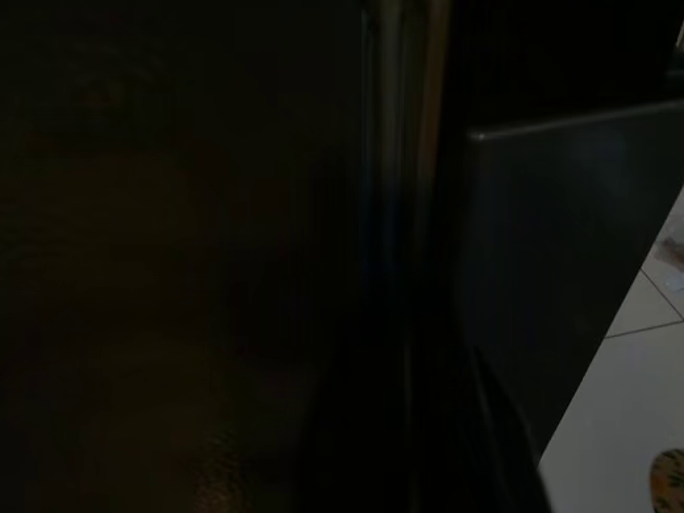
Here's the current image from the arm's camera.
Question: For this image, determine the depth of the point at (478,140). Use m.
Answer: 0.070 m

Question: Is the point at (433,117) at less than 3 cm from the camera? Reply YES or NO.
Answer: NO

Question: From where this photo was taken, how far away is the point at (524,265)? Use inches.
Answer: 3.4 in

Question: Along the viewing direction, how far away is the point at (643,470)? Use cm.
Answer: 69.5 cm

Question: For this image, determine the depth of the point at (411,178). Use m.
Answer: 0.078 m

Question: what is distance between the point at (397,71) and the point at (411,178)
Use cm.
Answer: 1.6 cm

